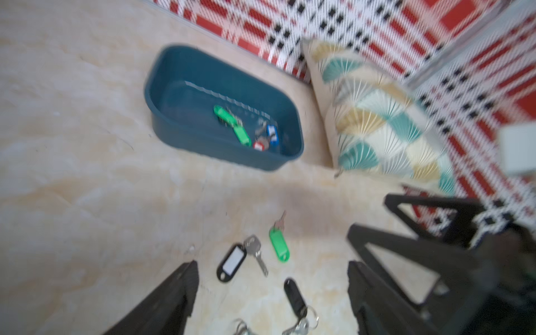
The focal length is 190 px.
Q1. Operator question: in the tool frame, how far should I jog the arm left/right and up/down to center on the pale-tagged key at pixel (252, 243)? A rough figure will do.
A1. left by 3 centimetres, then down by 13 centimetres

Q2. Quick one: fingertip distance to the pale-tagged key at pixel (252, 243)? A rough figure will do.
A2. 19 centimetres

